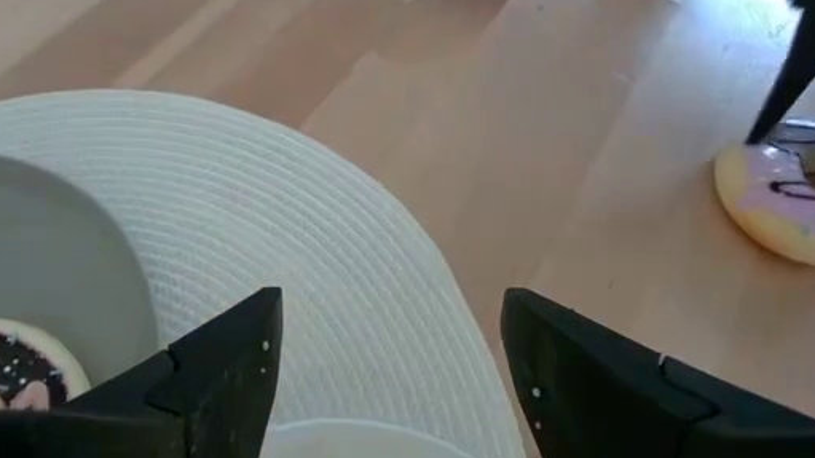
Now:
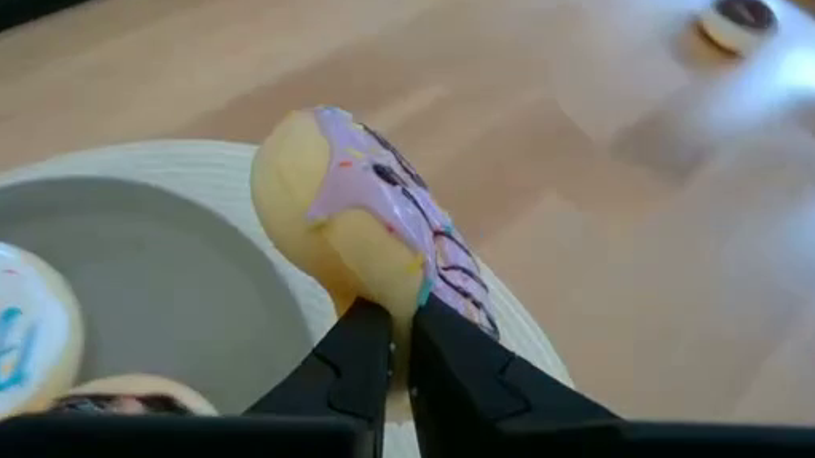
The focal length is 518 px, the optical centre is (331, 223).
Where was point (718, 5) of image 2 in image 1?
out of view
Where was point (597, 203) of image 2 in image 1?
[416, 53]
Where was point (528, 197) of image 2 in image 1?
[346, 65]
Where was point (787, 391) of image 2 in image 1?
[622, 169]
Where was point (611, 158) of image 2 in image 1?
[423, 9]
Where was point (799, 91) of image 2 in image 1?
out of view
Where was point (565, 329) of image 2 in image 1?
[404, 173]
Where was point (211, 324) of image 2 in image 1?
[40, 263]
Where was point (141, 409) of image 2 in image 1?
out of view
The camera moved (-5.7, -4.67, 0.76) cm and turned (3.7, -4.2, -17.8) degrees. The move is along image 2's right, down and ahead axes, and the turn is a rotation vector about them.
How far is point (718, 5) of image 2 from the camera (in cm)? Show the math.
Match in image 1: out of view, so can't triangulate
Depth by eye ≈ 40.3 cm
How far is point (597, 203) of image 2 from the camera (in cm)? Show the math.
Match in image 1: (416, 53)
Lens distortion: small
Corrected for the turn = (416, 53) rotated by (-3.7, 4.2, 17.8) degrees = (496, 126)
Disparity in x = 496 − 597 = -101 px
Pixels from centre = 496 − 331 = 165 px
Depth = (focal length × move right − pixels from centre × move ahead) ÷ disparity = (518 × (-5.7) − 165 × 0.76) ÷ (-101) = (-2952.6 − 125.4) ÷ (-101) = -3078 ÷ (-101) = 30.5 cm
